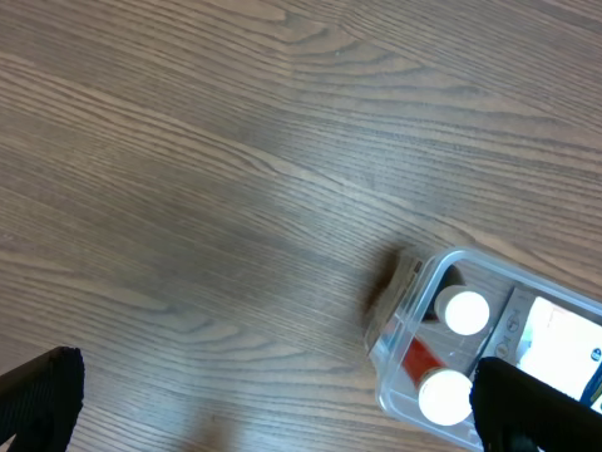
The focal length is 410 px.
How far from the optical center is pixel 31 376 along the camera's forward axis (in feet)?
0.24

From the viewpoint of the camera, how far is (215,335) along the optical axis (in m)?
0.38

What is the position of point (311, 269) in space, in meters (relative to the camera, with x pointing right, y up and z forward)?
(0.009, -0.040, 0.378)

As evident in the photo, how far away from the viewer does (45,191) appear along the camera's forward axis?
1.153ft

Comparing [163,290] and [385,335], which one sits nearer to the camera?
[385,335]

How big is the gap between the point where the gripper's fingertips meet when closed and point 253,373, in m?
0.31

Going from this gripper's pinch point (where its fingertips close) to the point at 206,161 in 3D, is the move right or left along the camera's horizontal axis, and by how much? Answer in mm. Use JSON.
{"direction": "left", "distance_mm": 79}

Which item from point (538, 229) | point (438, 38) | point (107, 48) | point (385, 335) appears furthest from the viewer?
point (538, 229)

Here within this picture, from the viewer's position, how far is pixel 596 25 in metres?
0.38

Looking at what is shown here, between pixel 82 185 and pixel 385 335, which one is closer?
pixel 385 335

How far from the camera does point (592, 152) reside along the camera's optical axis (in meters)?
0.39

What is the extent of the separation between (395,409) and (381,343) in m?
0.05

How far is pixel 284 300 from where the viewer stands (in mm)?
379

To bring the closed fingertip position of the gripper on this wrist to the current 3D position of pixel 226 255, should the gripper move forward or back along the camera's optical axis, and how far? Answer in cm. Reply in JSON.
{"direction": "forward", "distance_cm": 27.5}

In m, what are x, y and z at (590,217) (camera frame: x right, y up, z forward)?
(0.272, 0.008, 0.397)

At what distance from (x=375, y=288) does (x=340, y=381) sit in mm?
95

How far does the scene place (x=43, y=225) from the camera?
1.160 feet

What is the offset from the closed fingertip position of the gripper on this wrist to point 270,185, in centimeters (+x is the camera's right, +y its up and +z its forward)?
(-2.2, 7.1, 27.3)

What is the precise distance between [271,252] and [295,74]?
16.1 centimetres

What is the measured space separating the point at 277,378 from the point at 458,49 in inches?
13.53

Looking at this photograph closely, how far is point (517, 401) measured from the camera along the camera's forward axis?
8.0cm

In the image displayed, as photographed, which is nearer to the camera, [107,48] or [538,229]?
[107,48]

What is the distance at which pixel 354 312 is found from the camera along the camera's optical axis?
1.264 ft

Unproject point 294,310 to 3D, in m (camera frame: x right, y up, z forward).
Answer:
(-0.007, -0.079, 0.380)

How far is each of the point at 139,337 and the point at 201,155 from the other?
7.00 inches

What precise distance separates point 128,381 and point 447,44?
0.42m

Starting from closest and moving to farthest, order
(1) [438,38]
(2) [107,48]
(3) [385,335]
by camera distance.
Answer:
(3) [385,335] < (2) [107,48] < (1) [438,38]
